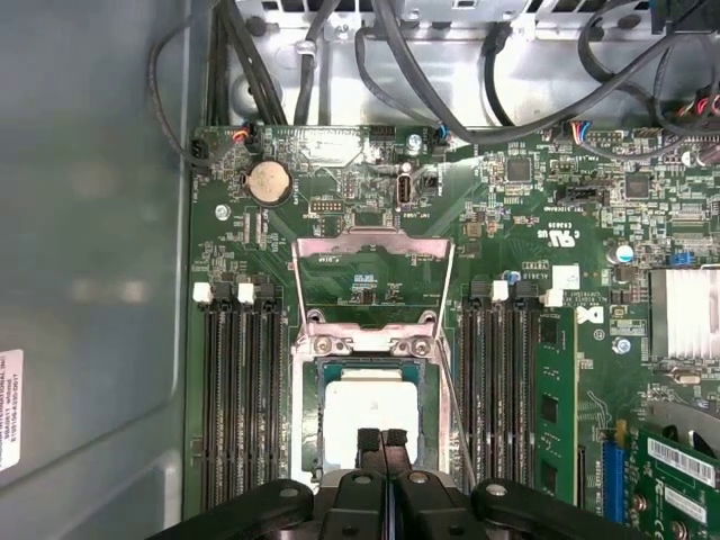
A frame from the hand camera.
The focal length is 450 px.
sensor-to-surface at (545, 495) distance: 102 millimetres.
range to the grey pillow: No grey pillow in this image.
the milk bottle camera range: No milk bottle visible.
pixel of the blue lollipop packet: Can't see any blue lollipop packet.
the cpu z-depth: 206 millimetres.
